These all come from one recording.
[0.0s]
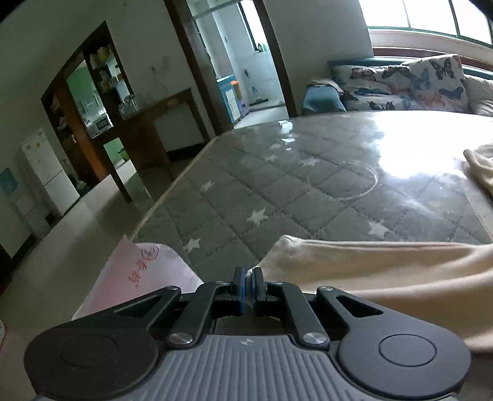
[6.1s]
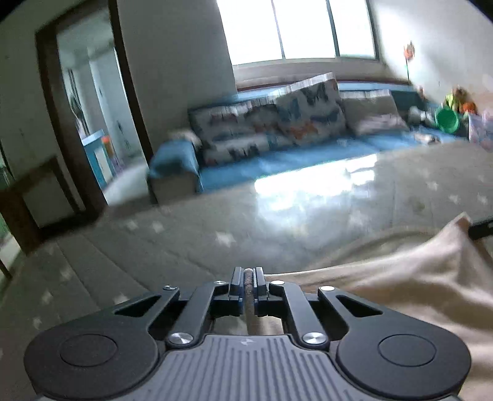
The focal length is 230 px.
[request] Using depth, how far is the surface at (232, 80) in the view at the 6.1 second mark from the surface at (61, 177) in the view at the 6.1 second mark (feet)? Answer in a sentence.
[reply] It comes to 5.9 feet.
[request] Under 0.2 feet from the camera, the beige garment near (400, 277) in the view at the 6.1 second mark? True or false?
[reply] false
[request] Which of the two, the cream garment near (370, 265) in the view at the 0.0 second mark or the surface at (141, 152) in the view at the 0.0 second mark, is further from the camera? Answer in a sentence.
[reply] The surface at (141, 152) in the view at the 0.0 second mark is further away.
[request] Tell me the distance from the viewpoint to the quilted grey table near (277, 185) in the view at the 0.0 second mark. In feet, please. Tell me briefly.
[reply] Estimated at 1.0 feet.
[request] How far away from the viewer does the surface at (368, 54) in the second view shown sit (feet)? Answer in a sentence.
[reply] Its depth is about 7.3 feet.
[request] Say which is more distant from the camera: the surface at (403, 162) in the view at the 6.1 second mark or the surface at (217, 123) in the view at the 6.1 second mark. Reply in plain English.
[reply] Looks like the surface at (217, 123) in the view at the 6.1 second mark.
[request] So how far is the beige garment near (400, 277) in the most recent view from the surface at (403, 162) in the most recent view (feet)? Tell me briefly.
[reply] Roughly 1.0 feet in a straight line.
